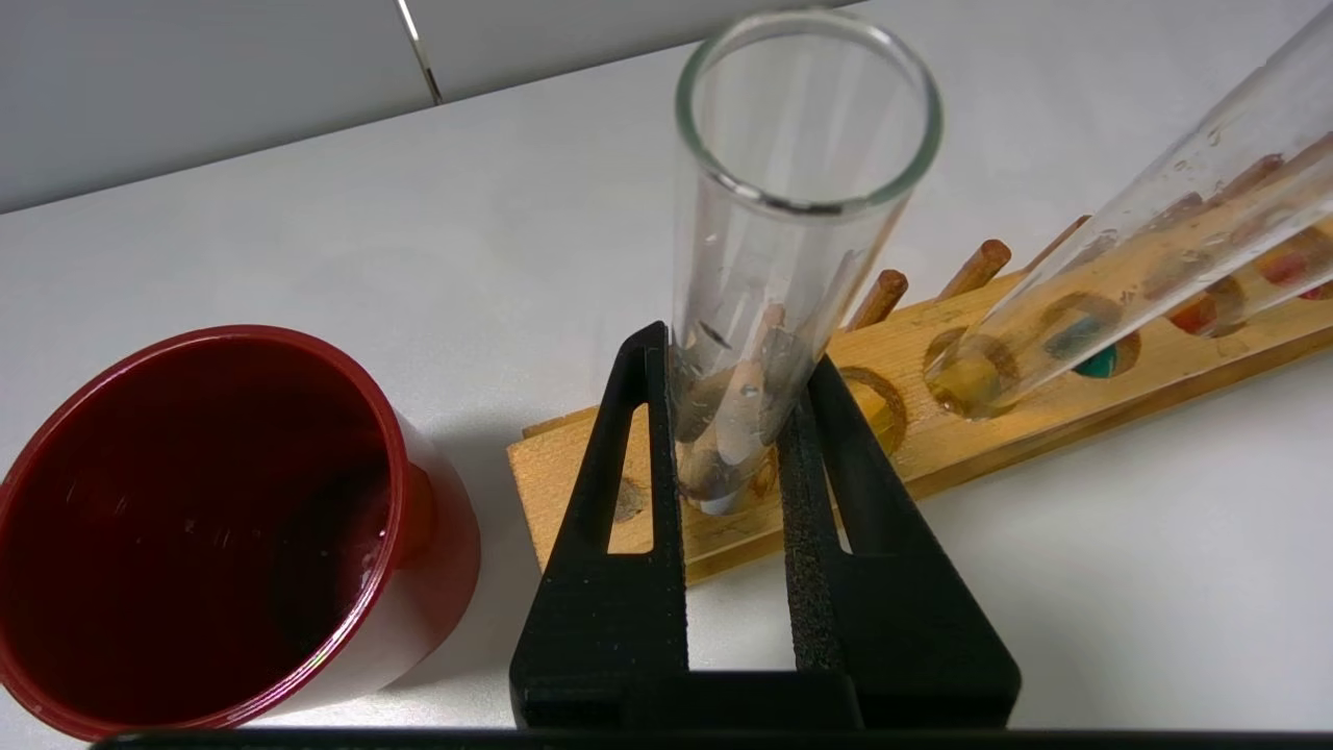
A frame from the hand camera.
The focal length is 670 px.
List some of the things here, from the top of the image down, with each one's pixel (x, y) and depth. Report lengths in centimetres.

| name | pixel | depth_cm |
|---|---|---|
| wooden test tube rack | [882, 356] | 15.0 |
| red cup | [229, 526] | 18.2 |

